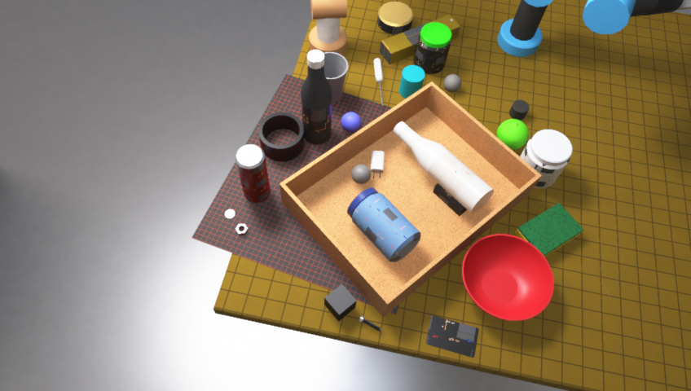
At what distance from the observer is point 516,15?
1.241 meters

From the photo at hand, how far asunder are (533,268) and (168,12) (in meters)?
2.198

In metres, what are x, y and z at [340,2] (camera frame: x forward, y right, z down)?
(1.144, -0.011, -0.409)

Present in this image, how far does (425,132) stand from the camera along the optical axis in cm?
116.8

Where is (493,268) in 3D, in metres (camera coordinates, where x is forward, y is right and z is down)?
(1.017, 0.277, 0.137)

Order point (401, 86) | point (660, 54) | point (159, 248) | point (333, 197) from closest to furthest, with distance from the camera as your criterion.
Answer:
1. point (333, 197)
2. point (401, 86)
3. point (660, 54)
4. point (159, 248)

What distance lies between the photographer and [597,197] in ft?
3.629

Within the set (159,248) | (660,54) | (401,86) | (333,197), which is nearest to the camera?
(333,197)

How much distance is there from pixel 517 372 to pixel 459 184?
0.344 metres

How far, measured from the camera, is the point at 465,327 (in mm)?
963

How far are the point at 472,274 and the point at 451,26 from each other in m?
0.616

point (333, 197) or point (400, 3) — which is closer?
point (333, 197)

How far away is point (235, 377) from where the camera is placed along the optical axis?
5.753 feet

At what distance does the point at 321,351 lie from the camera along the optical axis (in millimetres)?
1804

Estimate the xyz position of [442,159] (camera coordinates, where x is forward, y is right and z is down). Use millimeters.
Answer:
(1033, 184, -69)

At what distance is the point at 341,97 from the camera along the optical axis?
121.2 cm

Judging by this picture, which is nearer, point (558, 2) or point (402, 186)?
point (402, 186)

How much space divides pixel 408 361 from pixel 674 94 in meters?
1.103

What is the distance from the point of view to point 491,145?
1.095 meters

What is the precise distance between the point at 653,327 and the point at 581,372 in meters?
0.169

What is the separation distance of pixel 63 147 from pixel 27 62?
522 millimetres

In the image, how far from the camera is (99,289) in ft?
6.176

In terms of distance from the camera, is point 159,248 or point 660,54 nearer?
point 660,54
